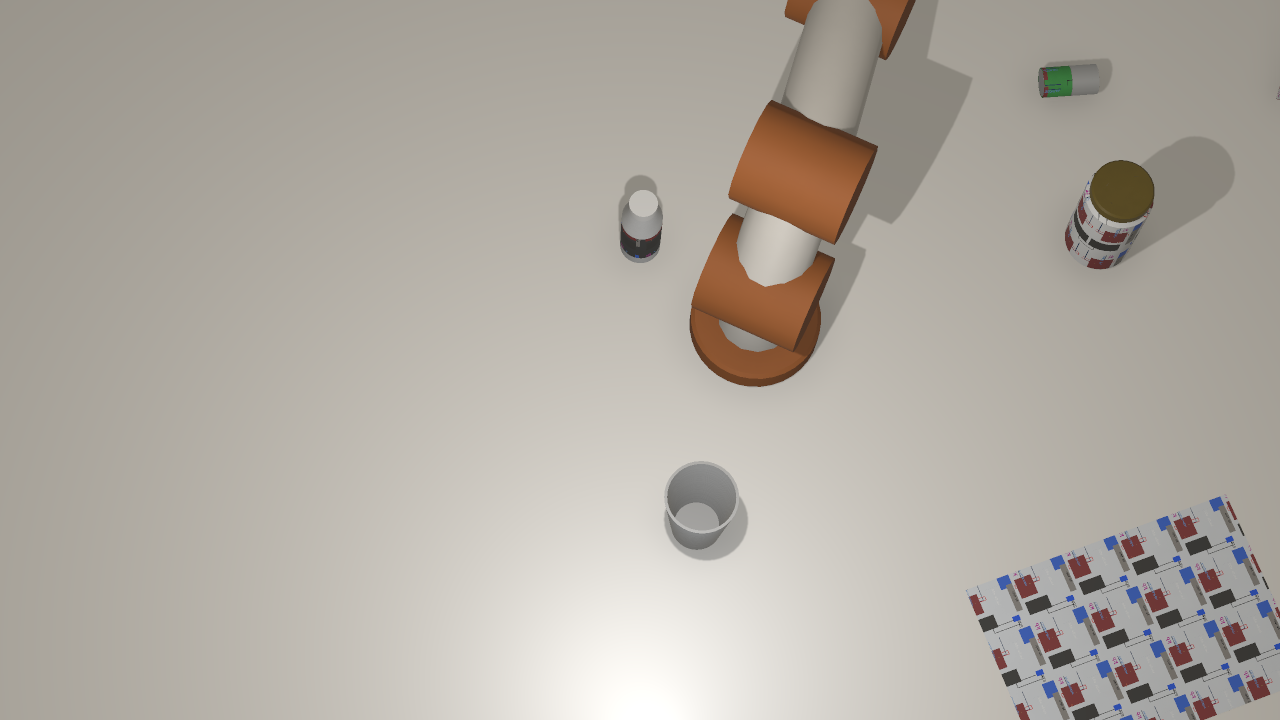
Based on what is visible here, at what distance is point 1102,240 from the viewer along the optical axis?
2.899 meters

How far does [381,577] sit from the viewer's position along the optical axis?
9.347ft

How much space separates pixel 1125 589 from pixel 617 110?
0.749 metres

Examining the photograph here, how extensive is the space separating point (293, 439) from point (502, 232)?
0.317 m

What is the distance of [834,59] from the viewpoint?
2.740 metres

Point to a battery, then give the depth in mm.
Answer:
(1068,80), 3016 mm

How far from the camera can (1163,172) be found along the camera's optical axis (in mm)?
3020

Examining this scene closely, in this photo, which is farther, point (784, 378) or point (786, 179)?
point (784, 378)

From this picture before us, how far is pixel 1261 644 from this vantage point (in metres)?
2.855

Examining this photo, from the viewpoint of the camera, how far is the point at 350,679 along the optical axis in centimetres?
281.4

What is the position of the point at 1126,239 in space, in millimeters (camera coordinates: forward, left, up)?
(2897, -508, 126)

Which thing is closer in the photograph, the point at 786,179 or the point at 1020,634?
the point at 786,179

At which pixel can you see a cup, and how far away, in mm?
(700, 503), 2880 mm

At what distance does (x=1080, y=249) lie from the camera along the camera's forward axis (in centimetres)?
294.8

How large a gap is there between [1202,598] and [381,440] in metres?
0.867

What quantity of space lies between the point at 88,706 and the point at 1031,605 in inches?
38.07

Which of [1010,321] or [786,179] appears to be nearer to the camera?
[786,179]

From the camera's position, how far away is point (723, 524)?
9.078 feet

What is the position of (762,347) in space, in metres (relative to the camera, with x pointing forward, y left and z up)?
(2.892, -0.128, 0.013)
